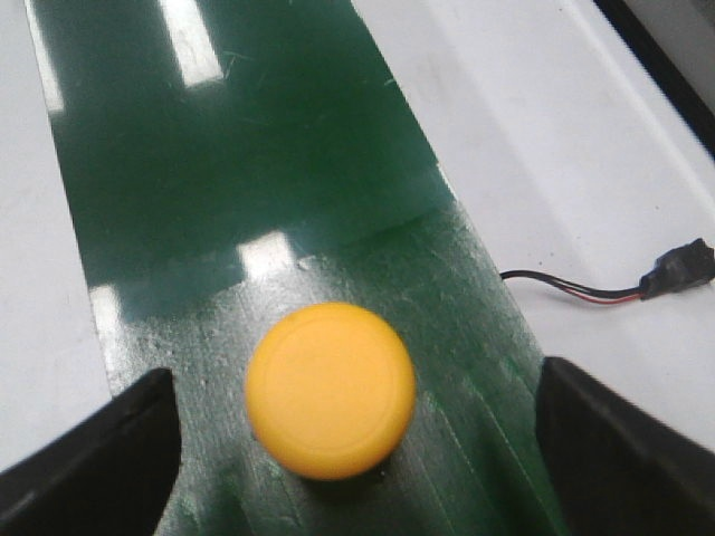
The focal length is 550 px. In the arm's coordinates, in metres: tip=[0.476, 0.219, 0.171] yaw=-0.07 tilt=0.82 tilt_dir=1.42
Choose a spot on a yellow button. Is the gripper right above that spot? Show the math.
Yellow button: pixel (331, 376)
Going straight down, the gripper lands at: (365, 412)
Offset right in the picture ≈ -0.008 m
Offset up in the picture ≈ 0.007 m
Picture right, in the arm's axes = (cos(yaw), sin(yaw)) = (cos(-0.07), sin(-0.07)) = (0.998, -0.070)
Picture up, in the arm's axes = (-sin(yaw), cos(yaw)) = (0.070, 0.998)
Move = offset right * picture right + offset up * picture up = -0.008 * (0.998, -0.070) + 0.007 * (0.070, 0.998) = (-0.007, 0.008) m
Goal = tip + move = (0.476, 0.219) + (-0.007, 0.008) = (0.469, 0.227) m
Length of the move = sqrt((-0.007)^2 + 0.008^2) = 0.011 m
Lined up (within 0.02 m)? 0.011 < 0.02, so yes
